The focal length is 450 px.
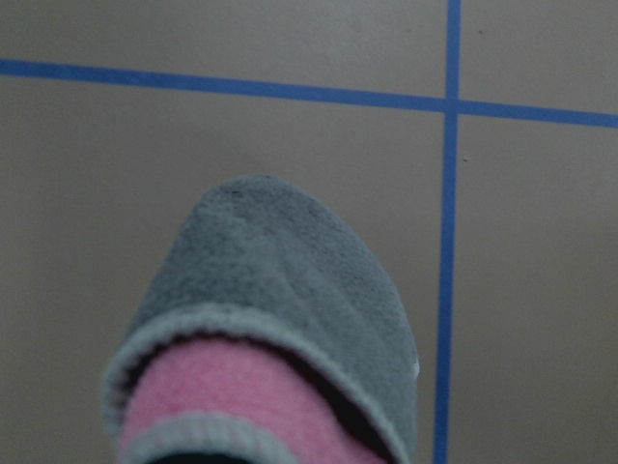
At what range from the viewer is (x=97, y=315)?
27.3cm

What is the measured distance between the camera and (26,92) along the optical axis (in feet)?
0.895

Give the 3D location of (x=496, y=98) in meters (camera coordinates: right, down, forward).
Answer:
(0.134, -0.095, 0.321)

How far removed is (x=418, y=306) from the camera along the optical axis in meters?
0.306

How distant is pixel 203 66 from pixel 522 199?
240 mm

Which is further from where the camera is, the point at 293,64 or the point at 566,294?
the point at 566,294

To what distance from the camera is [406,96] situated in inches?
12.24

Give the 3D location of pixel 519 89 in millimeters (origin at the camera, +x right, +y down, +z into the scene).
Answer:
(152, -103, 324)

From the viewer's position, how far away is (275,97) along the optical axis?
296 millimetres

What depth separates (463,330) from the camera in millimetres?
311

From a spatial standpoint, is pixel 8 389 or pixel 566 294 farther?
pixel 566 294

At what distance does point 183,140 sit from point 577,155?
28.2cm

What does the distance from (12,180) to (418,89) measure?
26.9 centimetres

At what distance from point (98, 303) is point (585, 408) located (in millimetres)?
342

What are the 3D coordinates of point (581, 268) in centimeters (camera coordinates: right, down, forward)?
(19.8, 2.8, 32.6)

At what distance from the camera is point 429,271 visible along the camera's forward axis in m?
0.308

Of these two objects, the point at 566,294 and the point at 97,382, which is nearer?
the point at 97,382

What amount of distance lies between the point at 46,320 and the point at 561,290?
1.131 ft

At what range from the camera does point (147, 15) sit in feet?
0.939

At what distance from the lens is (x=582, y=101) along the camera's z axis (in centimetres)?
33.2
